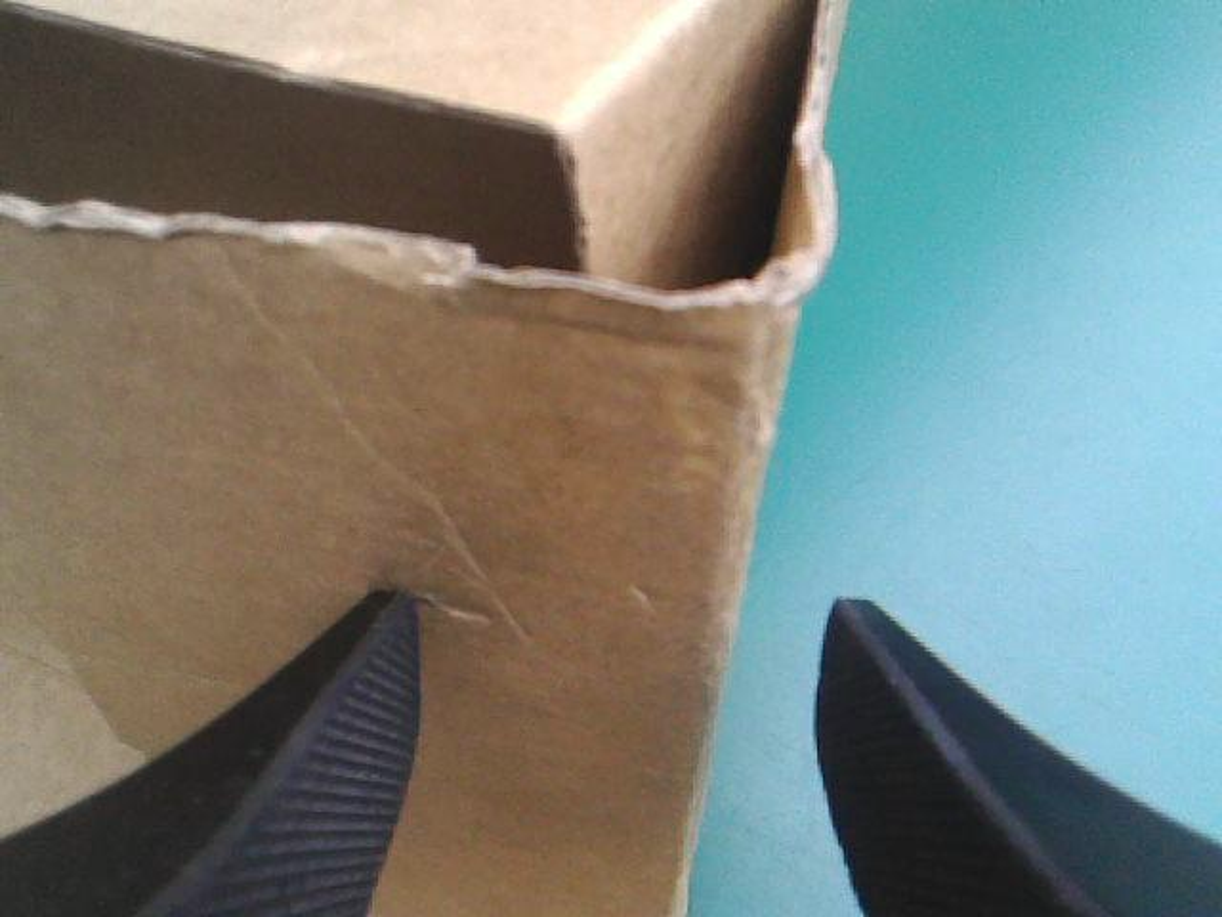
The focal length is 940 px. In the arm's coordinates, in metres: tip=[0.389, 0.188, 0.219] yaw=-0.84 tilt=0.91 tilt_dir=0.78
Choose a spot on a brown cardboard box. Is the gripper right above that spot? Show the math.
Brown cardboard box: at (270, 421)
Spot straight below the gripper: (619, 662)
Gap right in the image ≈ -0.038 m
Gap up in the image ≈ 0.018 m
Image right, in the arm's axes = (cos(yaw), sin(yaw)) = (cos(-0.84), sin(-0.84)) = (0.667, -0.745)
Image up, in the arm's axes = (-sin(yaw), cos(yaw)) = (0.745, 0.667)
Move = gap right × image right + gap up × image up = -0.038 × (0.667, -0.745) + 0.018 × (0.745, 0.667) = (-0.012, 0.040) m
Target = tip + move = (0.389, 0.188) + (-0.012, 0.040) = (0.377, 0.228) m
Length of the move = √((-0.012)² + 0.040²) = 0.042 m
Lined up (within 0.02 m)? 0.042 ≥ 0.02, so no
